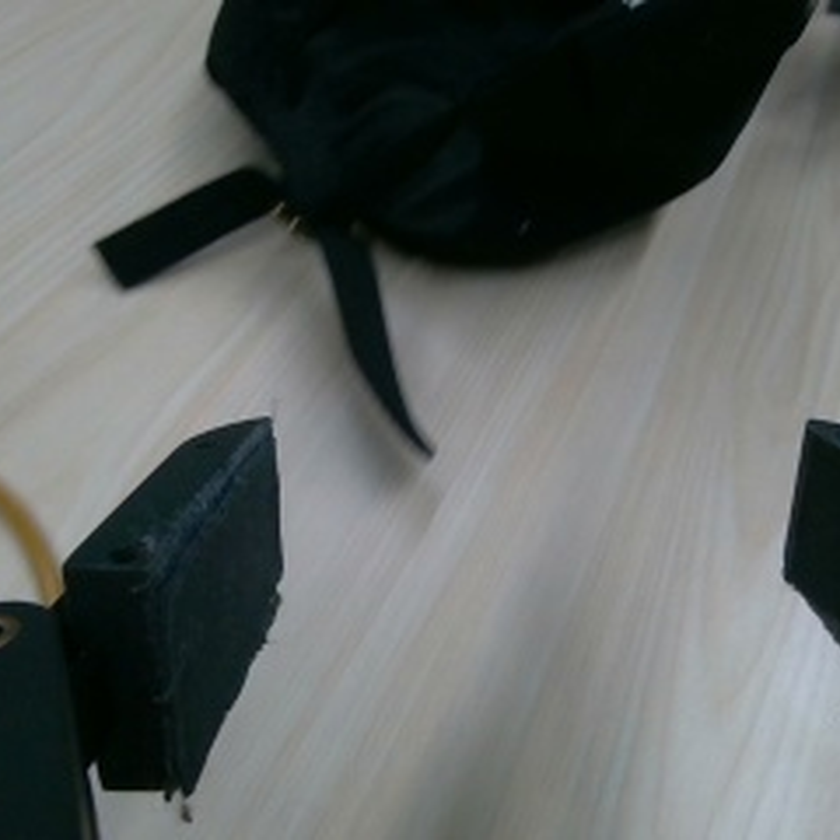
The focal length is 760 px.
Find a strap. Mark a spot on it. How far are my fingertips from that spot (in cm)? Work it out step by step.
Where the fingertips would meet: pixel (538, 463), depth ≈ 11.2 cm
Strap: pixel (141, 250), depth ≈ 23.6 cm
Forward = object depth − fingertip depth = 23.6 − 11.2 = 12.4 cm
Right of the fingertips ≈ -11.2 cm
Down from the fingertips ≈ -5.9 cm
Straight-line distance = √(forward² + right² + down²) = √(12.4² + (-11.2)² + (-5.9)²) = 17.7 cm
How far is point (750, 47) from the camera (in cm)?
18.9
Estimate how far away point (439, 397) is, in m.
0.217
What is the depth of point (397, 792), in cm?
15.5
